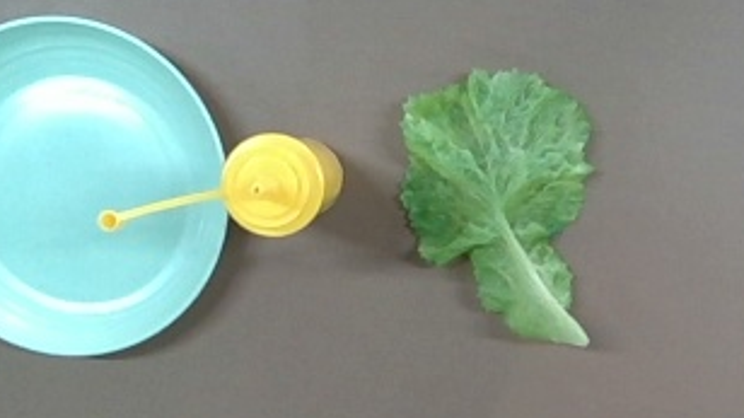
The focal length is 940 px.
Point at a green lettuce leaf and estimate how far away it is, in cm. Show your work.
Pixel: (498, 167)
Edge pixels: (496, 73), (496, 312)
Span in pixels = 312 - 73 = 239 px
Real span ≈ 14.1 cm
Depth = focal length × real span / span in pixels = 940 × 14.1 / 239 = 55.5 cm
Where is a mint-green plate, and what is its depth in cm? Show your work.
Pixel: (54, 119)
Edge pixels: (62, 18), (62, 353)
Span in pixels = 353 - 18 = 335 px
Real span ≈ 19.9 cm
Depth = focal length × real span / span in pixels = 940 × 19.9 / 335 = 55.8 cm
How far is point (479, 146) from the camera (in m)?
0.550
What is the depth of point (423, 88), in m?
0.560
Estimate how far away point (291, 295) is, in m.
0.584
